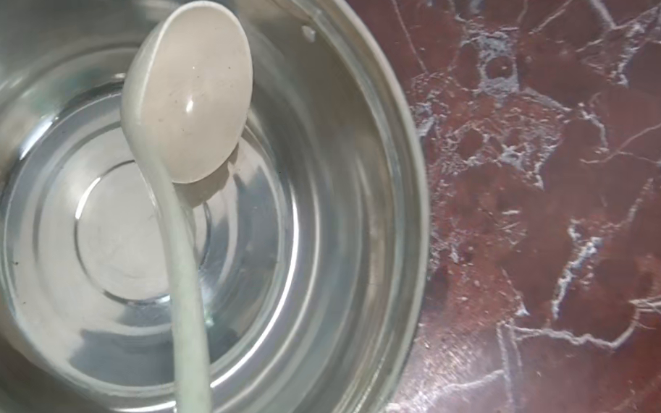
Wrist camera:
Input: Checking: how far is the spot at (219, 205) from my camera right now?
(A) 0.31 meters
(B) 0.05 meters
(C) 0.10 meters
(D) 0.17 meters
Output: (A)
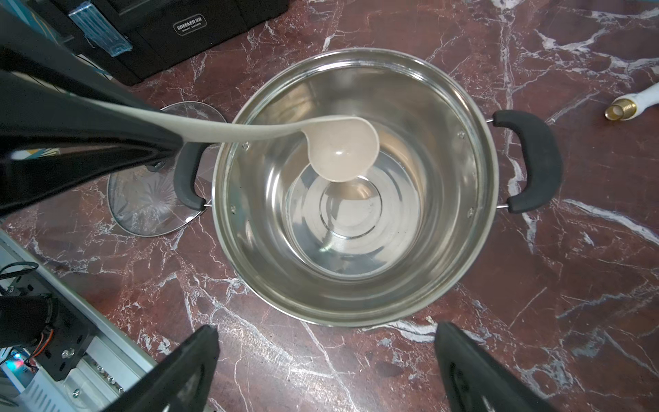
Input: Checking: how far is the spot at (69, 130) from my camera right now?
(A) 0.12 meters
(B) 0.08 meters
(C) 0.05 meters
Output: (B)
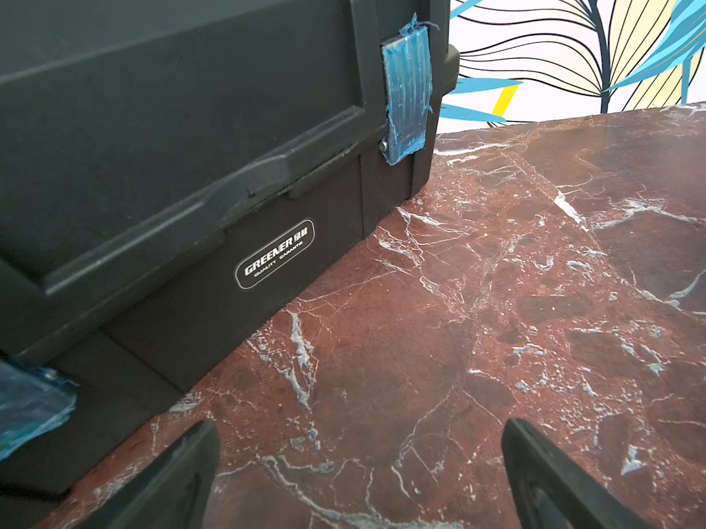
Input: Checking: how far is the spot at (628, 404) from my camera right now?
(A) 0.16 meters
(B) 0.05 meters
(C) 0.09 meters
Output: (A)
